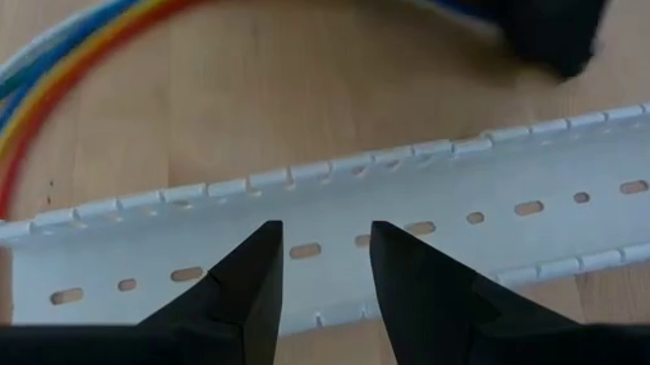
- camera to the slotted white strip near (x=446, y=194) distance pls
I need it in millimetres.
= 183
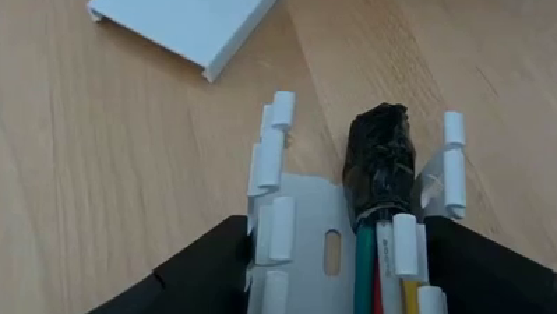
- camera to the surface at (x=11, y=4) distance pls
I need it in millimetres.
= 157
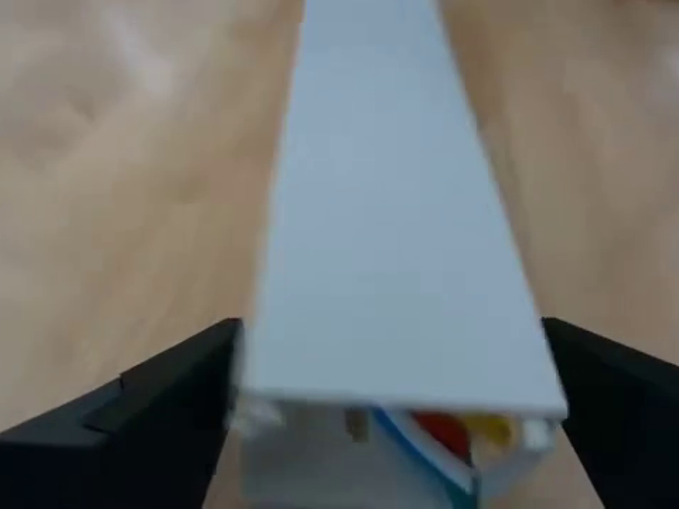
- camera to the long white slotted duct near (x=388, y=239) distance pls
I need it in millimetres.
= 94
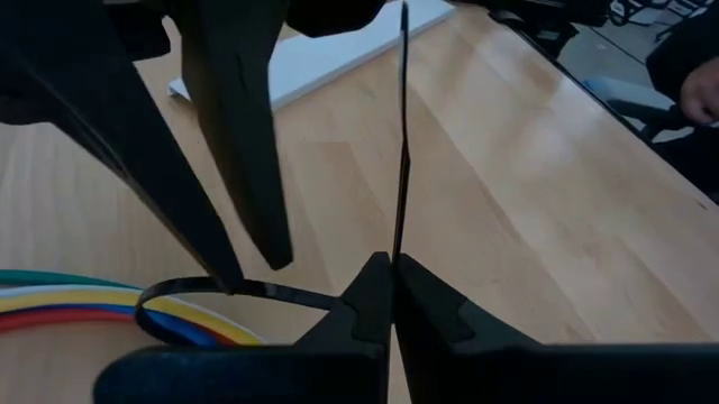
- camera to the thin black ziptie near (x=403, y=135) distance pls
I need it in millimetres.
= 263
